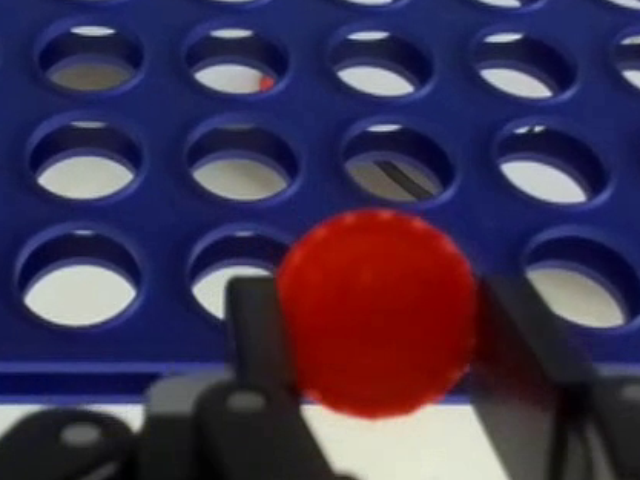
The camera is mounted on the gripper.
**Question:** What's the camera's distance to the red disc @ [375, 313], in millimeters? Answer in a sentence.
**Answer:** The red disc @ [375, 313] sits 174 millimeters from the camera.

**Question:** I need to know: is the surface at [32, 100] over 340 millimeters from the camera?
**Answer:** No.

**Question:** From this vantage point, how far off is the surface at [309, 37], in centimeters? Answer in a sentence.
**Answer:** The surface at [309, 37] appears at a camera distance of 27.5 centimeters.

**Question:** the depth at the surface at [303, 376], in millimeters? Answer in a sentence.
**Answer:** The camera is separated from the surface at [303, 376] by 174 millimeters.

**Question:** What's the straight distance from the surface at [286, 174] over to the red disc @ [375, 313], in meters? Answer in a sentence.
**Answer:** A string stretched from the surface at [286, 174] to the red disc @ [375, 313] would measure 0.085 meters.

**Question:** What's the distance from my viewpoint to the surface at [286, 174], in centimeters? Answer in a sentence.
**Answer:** Seen from the camera, the surface at [286, 174] lies at a depth of 25.3 centimeters.

